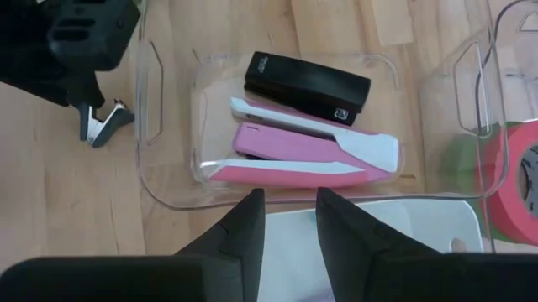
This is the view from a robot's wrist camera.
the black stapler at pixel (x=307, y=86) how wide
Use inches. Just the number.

1.8

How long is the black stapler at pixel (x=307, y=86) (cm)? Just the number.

11.1

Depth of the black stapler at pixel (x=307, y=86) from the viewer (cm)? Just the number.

24.6

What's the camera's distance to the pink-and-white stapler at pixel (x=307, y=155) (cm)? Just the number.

25.5

